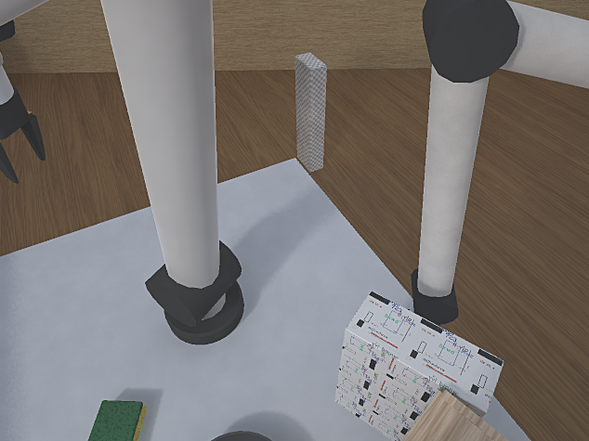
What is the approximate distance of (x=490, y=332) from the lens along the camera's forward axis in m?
1.36

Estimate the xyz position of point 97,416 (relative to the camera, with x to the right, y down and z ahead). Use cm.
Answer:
(-27.3, 27.1, 53.9)

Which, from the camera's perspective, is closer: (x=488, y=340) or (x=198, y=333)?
(x=198, y=333)

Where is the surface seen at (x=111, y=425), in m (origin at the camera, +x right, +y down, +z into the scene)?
(-0.250, 0.280, 0.530)

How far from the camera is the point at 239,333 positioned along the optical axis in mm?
645

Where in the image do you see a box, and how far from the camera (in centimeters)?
[408, 368], 38.2 centimeters

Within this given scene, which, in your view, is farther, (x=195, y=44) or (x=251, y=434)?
(x=251, y=434)

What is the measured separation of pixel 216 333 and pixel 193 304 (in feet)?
0.31

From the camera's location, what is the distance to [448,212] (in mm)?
393

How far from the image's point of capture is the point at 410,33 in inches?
100.08

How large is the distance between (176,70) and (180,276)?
1.022 ft

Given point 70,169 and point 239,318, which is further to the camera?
point 70,169

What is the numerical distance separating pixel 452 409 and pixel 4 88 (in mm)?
713

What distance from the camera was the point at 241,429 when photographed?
54.6 cm

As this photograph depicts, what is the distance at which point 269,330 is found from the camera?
2.122 ft

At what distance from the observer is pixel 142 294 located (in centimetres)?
70.1

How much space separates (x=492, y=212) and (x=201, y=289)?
1579mm

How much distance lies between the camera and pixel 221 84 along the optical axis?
8.593 ft
